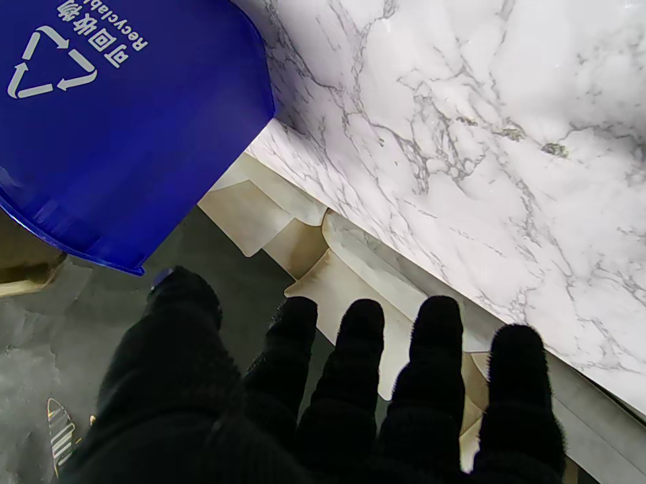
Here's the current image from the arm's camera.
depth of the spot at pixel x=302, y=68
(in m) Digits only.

0.330

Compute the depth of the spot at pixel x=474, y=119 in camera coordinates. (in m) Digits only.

0.231

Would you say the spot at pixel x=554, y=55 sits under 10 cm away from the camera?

nope

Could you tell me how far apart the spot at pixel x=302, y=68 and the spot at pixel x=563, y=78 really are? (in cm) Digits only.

21.8

